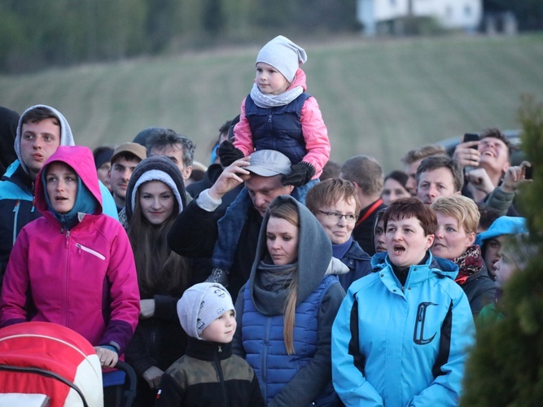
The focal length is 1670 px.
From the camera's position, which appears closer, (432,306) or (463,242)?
(432,306)

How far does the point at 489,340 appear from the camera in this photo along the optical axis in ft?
19.0

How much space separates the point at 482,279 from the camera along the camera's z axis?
33.4 feet

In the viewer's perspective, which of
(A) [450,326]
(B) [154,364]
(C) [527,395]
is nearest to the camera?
(C) [527,395]

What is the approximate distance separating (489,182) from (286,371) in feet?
19.4

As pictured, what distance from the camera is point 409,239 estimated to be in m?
9.29

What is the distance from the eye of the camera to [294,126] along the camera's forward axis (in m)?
11.0

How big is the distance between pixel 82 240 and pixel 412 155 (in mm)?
7667

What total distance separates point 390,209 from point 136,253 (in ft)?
7.09

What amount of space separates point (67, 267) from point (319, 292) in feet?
4.77

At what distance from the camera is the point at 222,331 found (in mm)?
8845

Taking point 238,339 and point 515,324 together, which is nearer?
point 515,324

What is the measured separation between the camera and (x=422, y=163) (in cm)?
1365

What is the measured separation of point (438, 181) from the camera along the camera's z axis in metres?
13.0

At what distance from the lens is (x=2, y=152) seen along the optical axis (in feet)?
41.1

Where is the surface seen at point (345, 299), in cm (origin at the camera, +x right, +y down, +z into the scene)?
(41, 53, 929)

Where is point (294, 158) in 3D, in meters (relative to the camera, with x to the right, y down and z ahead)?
(0.15, -0.30, 11.09)

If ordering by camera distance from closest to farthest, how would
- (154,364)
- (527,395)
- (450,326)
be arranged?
(527,395) → (450,326) → (154,364)

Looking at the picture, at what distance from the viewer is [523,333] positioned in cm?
568

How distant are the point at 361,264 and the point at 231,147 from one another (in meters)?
1.13

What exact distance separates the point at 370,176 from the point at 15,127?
307 cm

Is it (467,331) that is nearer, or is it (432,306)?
(467,331)

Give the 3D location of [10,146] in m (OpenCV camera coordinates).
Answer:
(-1.96, -0.43, 12.56)
